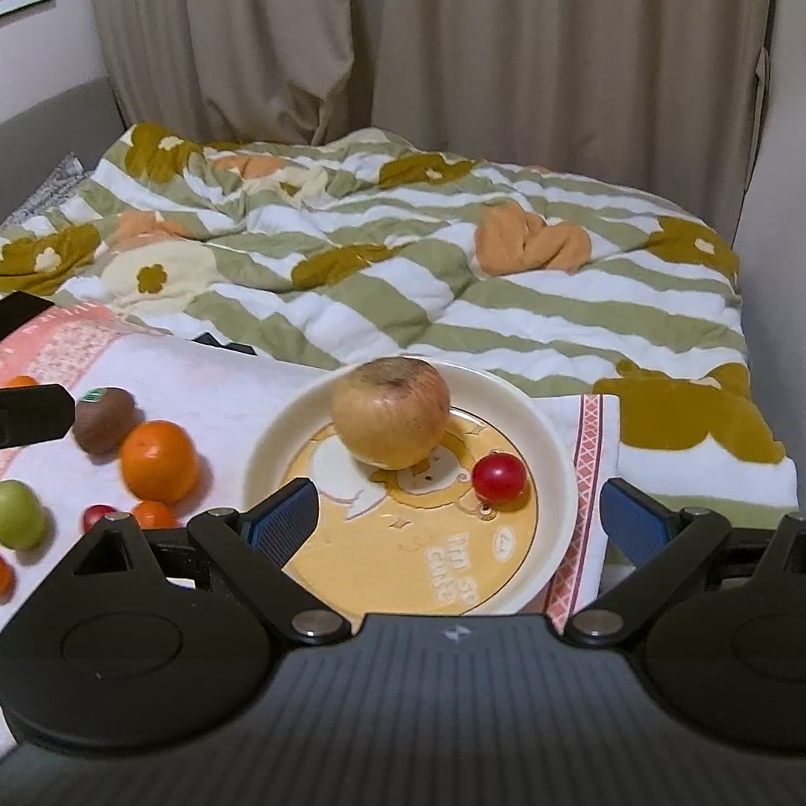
[request] Which 3D move takes the red fruit at column 500, row 475 to the cream plate at column 369, row 501, stated as camera left/right, up/down and forward/back distances?
[reply] left by 8.0 centimetres, down by 2.0 centimetres, forward by 1.1 centimetres
[request] If the gripper fingers can only open to 6 centimetres, is the red fruit at column 500, row 475 too wide to fit between them? (Y/N)
[reply] N
